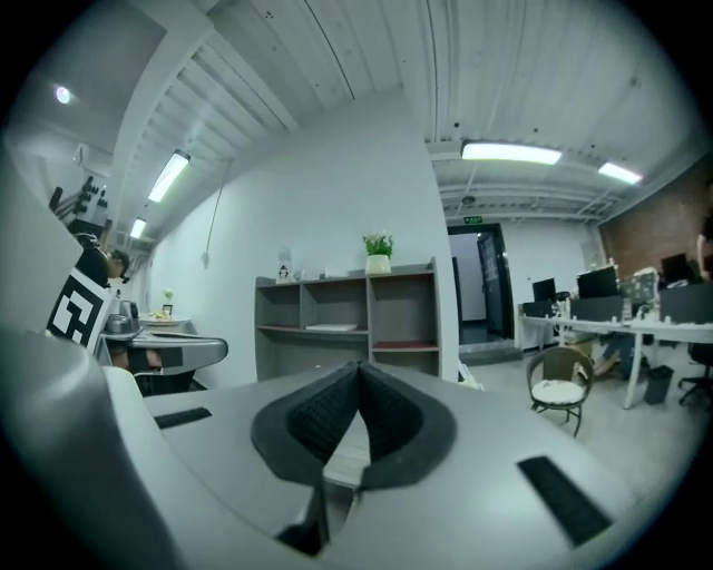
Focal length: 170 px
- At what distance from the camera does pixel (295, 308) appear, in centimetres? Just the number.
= 82.6
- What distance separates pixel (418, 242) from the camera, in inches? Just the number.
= 27.7
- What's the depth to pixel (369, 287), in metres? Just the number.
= 0.619
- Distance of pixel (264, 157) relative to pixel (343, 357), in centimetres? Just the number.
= 171.8
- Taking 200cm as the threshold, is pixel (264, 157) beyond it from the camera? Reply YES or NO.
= NO.
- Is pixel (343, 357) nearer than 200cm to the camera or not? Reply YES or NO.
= YES.
